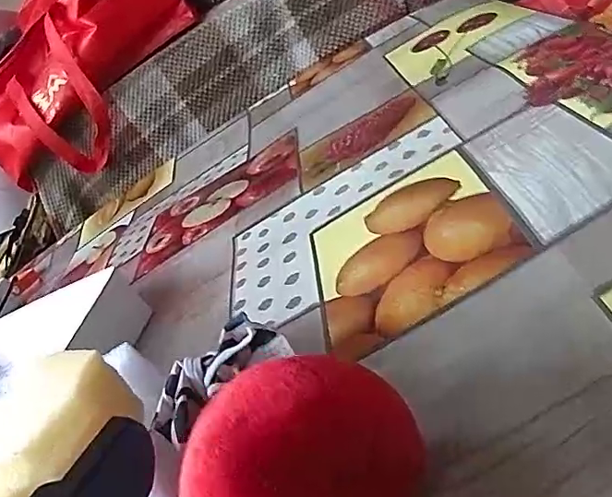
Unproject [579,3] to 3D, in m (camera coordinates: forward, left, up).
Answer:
(0.603, -0.329, 0.310)

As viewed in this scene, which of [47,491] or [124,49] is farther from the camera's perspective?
[124,49]

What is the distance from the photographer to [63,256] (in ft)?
2.230

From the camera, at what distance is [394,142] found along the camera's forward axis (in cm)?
36.8

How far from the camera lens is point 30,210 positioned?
0.932 meters

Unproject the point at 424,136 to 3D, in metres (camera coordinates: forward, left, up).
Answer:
(0.350, -0.073, 0.071)

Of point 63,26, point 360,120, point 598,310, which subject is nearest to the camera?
point 598,310

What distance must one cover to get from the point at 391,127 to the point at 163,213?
0.263 meters

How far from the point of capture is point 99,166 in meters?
0.801

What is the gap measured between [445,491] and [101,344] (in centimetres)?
25.1

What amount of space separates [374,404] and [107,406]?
8.1 cm

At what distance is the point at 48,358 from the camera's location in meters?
0.189

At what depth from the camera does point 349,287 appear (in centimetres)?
27.3

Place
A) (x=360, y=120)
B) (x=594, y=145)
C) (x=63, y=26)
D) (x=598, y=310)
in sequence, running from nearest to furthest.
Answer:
1. (x=598, y=310)
2. (x=594, y=145)
3. (x=360, y=120)
4. (x=63, y=26)

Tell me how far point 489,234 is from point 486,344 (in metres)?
0.063

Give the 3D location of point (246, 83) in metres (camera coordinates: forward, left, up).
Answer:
(0.762, 0.086, 0.226)

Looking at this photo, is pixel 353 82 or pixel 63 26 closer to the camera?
pixel 353 82

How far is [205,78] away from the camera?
2.499ft

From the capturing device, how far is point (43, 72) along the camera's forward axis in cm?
74.8

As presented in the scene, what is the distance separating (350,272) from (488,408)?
4.90 inches

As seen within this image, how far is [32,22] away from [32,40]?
0.088 ft

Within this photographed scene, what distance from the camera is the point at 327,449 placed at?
12.8 centimetres

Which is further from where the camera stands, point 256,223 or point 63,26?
point 63,26
